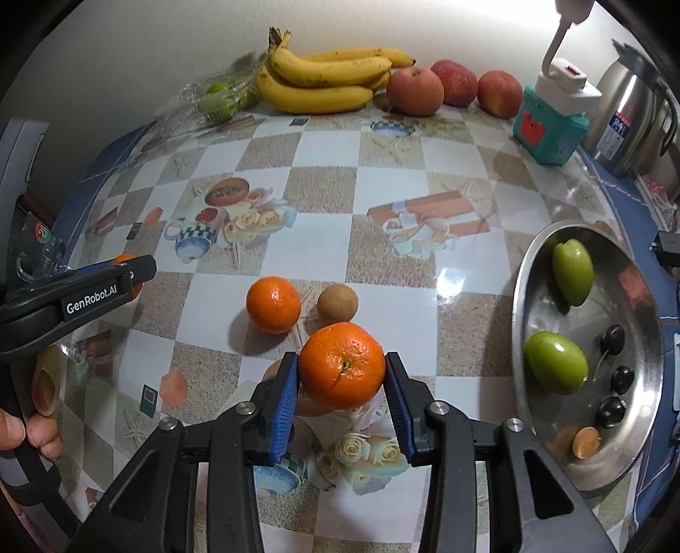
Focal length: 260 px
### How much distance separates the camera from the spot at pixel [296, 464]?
6 in

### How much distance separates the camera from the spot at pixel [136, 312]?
8 in

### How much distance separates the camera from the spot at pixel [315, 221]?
8 in

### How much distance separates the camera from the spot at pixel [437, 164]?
9 in

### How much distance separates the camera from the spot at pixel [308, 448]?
6 in

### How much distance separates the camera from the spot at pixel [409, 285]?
7 in

